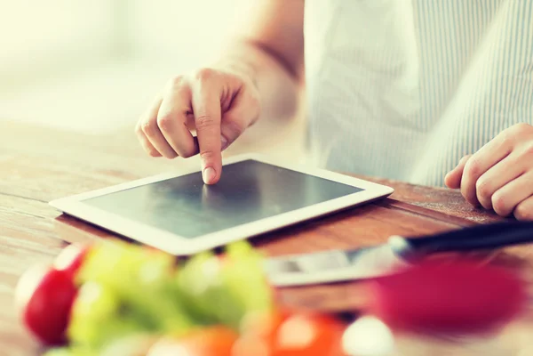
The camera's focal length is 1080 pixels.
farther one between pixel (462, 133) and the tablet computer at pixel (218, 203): pixel (462, 133)
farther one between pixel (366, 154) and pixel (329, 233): pixel (366, 154)
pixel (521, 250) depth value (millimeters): 841
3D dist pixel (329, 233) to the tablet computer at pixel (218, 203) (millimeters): 104
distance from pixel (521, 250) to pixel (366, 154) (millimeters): 502
